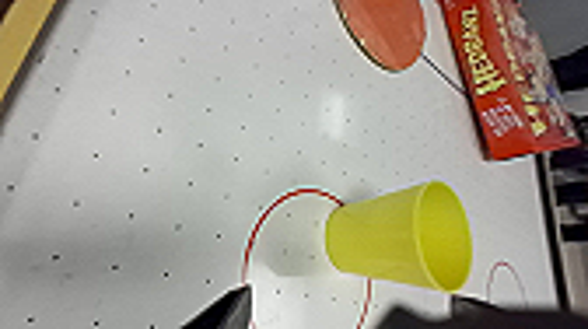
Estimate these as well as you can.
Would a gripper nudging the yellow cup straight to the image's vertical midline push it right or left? left
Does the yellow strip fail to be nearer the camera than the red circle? no
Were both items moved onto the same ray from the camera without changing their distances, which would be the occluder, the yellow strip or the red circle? the yellow strip
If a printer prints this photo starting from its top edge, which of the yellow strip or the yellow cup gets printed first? the yellow strip
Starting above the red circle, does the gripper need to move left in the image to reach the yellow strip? yes
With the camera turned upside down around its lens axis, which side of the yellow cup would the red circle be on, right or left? right
